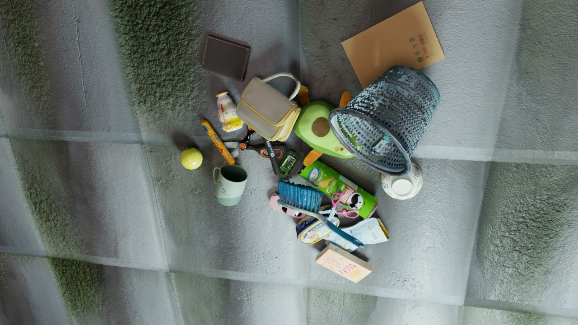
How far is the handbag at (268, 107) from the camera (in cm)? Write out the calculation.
Opposite edges: (280, 72), (280, 141)
Physical size across the line of sight ≈ 18.0 cm
Apparent size = 141 − 72 = 69 px
Focal length ≈ 410 px
Depth = focal length × physical size ÷ apparent size = 410 × 18.0 ÷ 69 = 107.0 cm
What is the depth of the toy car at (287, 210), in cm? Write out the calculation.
Opposite edges: (271, 195), (301, 218)
Physical size across the line of sight ≈ 11.6 cm
Apparent size = √((301 − 271)² + (218 − 195)²) = 38 px
Depth = focal length × physical size ÷ apparent size = 410 × 11.6 ÷ 38 = 125.2 cm
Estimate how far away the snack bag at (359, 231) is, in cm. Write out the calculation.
Opposite edges: (325, 239), (382, 221)
Physical size across the line of sight ≈ 17.9 cm
Apparent size = √((382 − 325)² + (239 − 221)²) = 60 px
Depth = focal length × physical size ÷ apparent size = 410 × 17.9 ÷ 60 = 122.3 cm
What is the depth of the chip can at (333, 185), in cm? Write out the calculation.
Opposite edges: (305, 166), (374, 211)
Physical size across the line of sight ≈ 23.2 cm
Apparent size = √((374 − 305)² + (211 − 166)²) = 82 px
Depth = focal length × physical size ÷ apparent size = 410 × 23.2 ÷ 82 = 116.0 cm
